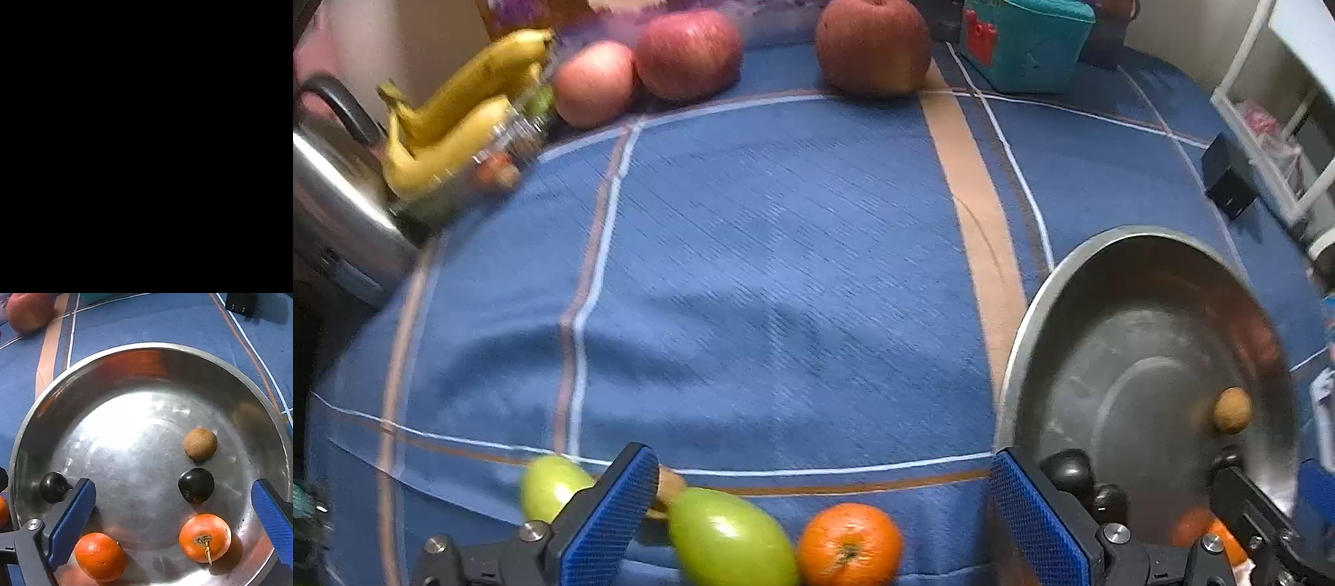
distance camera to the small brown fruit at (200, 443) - 0.148 m
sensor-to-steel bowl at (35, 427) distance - 0.175 m
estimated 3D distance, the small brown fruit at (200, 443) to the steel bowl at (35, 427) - 0.143 m
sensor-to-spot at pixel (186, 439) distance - 0.156 m
